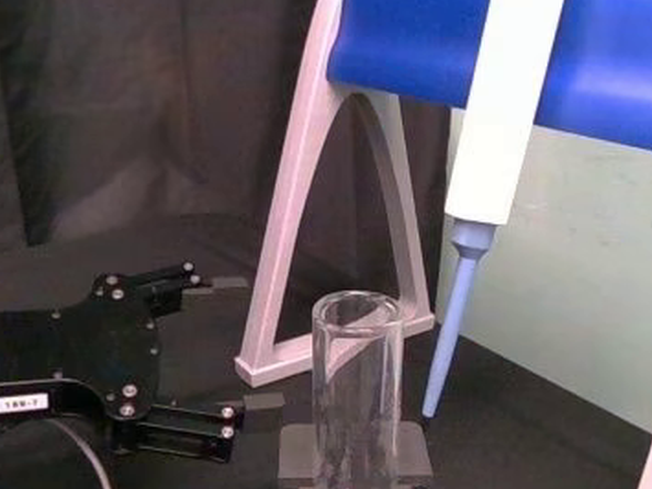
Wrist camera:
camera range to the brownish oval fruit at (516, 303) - Not in frame.
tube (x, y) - (357, 386)
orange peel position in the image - Not in the image.
